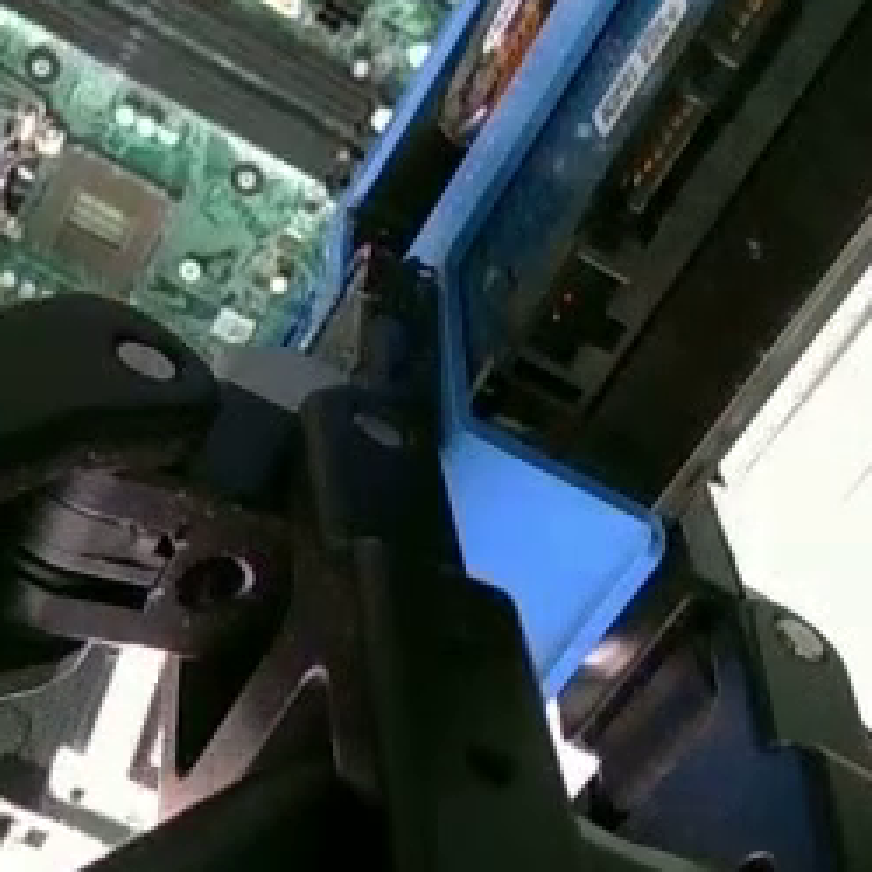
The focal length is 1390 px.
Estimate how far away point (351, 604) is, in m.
0.092
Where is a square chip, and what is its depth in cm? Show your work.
Position in the image: (99, 218)
Endpoints: (38, 190), (154, 248)
Apparent span = √((154 − 38)² + (248 − 190)²) = 130 px
Actual span ≈ 4.3 cm
Depth = focal length × actual span / apparent span = 1390 × 4.3 / 130 = 46.0 cm
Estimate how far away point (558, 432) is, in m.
0.140
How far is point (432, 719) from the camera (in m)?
0.084
